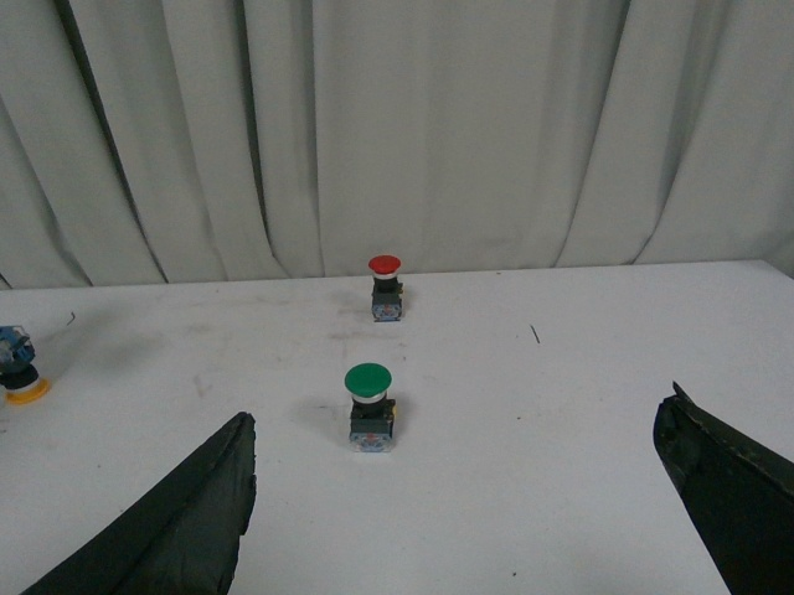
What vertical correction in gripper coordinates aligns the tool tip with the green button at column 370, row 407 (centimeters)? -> 20.4 cm down
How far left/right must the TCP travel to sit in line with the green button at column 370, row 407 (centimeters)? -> 3.1 cm to the left
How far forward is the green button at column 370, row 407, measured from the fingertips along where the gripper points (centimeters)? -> ~22.9 cm
